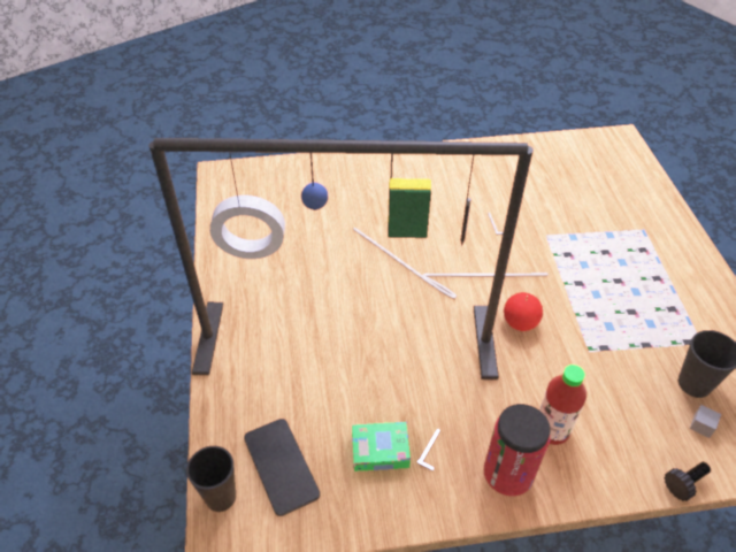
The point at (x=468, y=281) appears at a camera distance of 1.35 meters.
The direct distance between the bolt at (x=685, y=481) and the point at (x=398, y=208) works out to 0.59 meters.
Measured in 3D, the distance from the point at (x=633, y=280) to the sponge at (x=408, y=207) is 0.61 meters.
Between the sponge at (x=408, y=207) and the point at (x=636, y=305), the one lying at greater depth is the point at (x=636, y=305).
